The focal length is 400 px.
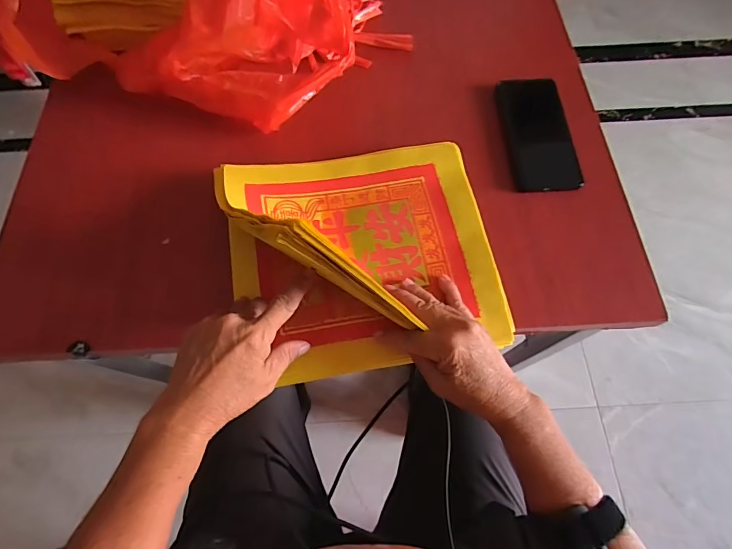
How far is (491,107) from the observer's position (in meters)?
0.507

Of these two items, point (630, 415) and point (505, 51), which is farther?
point (630, 415)

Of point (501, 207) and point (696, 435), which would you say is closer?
point (501, 207)

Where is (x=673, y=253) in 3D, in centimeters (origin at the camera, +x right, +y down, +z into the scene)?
(82.8, -5.6, 109.1)

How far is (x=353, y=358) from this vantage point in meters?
0.384

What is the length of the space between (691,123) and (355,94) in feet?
4.061

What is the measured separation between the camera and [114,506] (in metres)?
0.261

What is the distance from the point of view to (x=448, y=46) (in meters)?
0.550

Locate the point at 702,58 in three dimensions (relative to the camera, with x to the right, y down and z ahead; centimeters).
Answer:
(106.2, -67.9, 127.5)

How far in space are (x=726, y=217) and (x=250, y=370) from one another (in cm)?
133.2

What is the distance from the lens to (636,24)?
1.305 meters

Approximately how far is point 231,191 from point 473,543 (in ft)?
1.357

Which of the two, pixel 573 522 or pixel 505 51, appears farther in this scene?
pixel 505 51

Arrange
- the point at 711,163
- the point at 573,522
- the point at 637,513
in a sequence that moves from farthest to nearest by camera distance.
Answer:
the point at 711,163, the point at 637,513, the point at 573,522

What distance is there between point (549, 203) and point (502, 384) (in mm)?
230

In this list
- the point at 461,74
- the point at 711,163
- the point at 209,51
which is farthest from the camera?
the point at 711,163

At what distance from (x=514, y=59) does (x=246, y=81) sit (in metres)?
0.343

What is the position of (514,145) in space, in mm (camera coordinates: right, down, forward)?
(178, -154, 484)

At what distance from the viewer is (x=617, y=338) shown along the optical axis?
3.143 ft

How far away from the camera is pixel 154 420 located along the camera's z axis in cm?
28.8

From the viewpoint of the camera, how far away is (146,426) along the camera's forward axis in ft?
0.940

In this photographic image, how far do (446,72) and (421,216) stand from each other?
0.769 ft

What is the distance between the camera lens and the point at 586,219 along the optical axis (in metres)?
0.448
